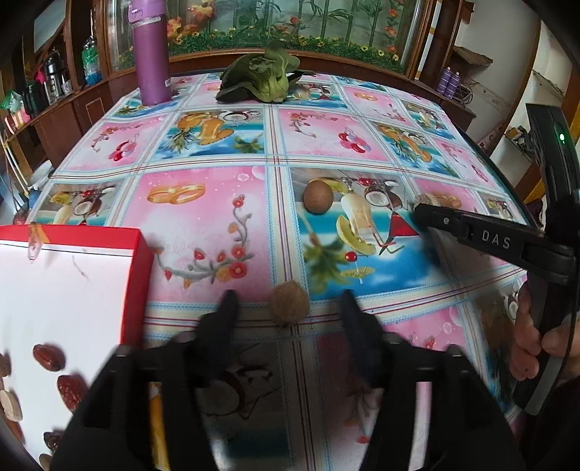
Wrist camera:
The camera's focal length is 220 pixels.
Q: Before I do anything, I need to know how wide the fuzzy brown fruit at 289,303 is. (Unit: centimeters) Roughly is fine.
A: Best guess: 2 cm.
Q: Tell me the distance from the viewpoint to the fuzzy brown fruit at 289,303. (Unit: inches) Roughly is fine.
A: Approximately 4 in.
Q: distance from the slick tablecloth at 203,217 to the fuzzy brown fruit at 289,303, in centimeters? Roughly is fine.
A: Estimated: 9 cm.
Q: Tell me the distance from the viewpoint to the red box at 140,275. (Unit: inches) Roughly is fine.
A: Depth: 4 in.
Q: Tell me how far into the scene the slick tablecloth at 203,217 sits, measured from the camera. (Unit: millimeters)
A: It's 159 mm away.
